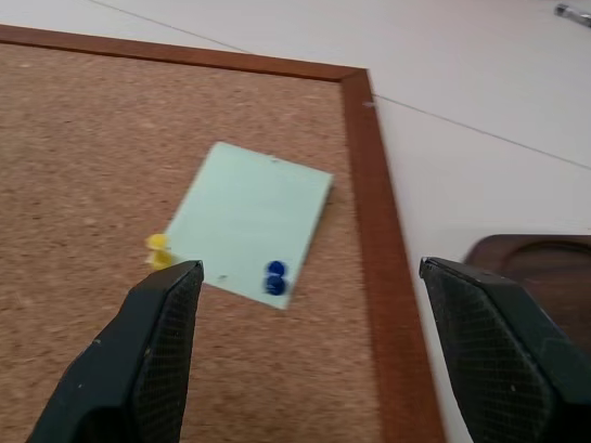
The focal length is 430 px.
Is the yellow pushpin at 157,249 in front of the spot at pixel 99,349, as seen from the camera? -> Nope
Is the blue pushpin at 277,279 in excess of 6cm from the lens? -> Yep
